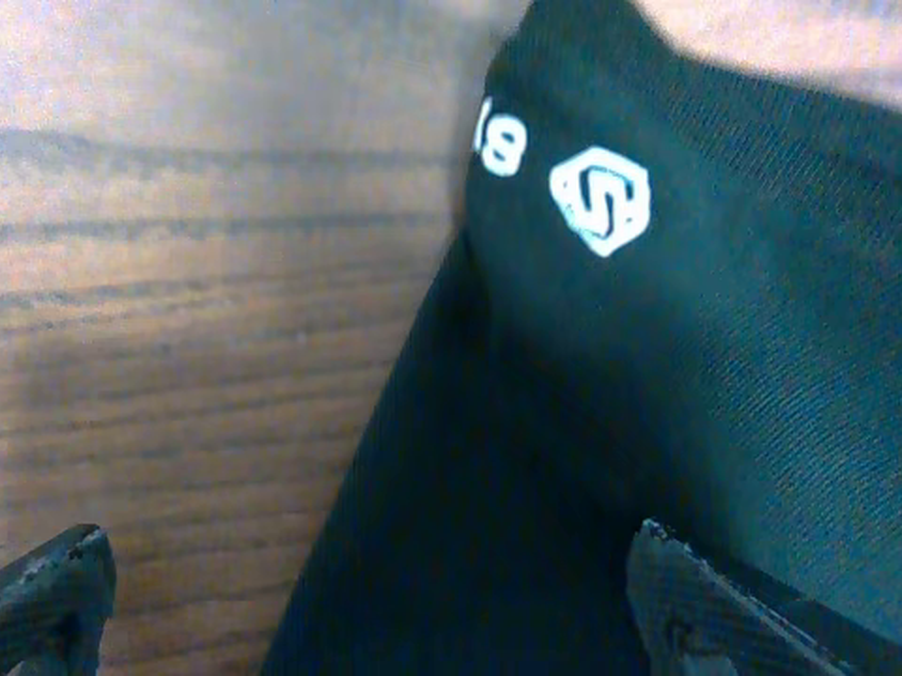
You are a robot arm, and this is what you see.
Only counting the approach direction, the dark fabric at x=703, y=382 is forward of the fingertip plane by 2cm.
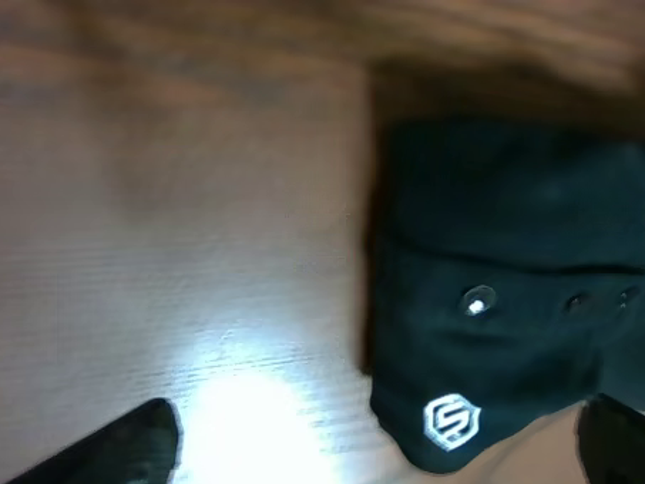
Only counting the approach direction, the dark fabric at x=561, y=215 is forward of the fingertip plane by 11cm.
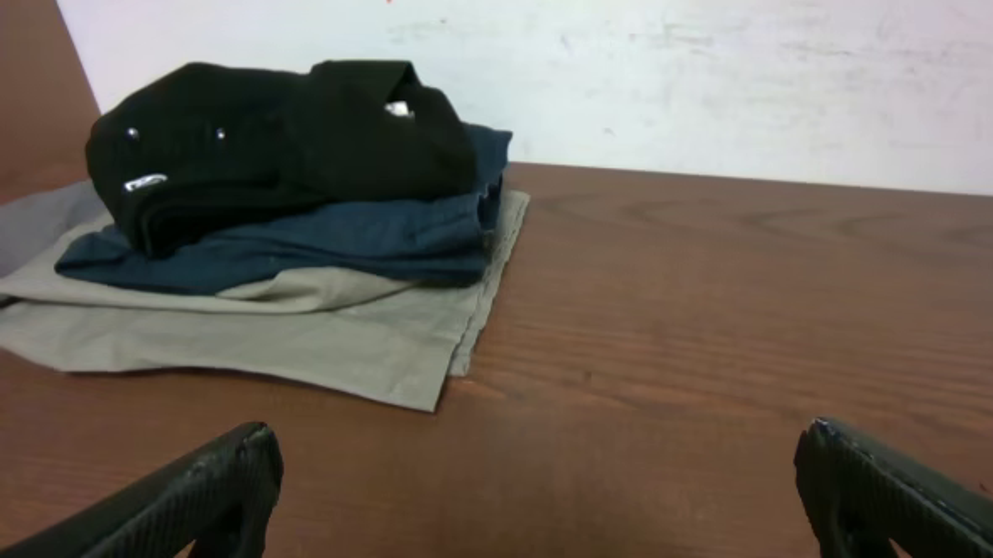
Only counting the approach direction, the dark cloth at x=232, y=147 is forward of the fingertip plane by 27cm.
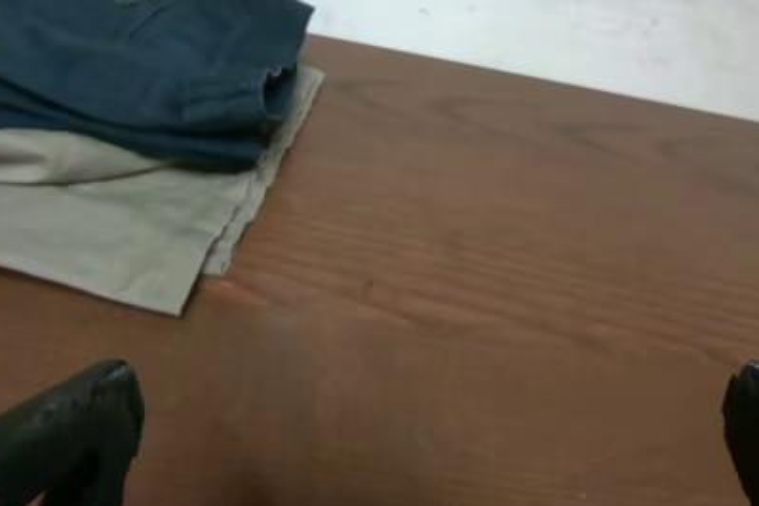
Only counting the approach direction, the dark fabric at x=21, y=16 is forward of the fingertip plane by 26cm.
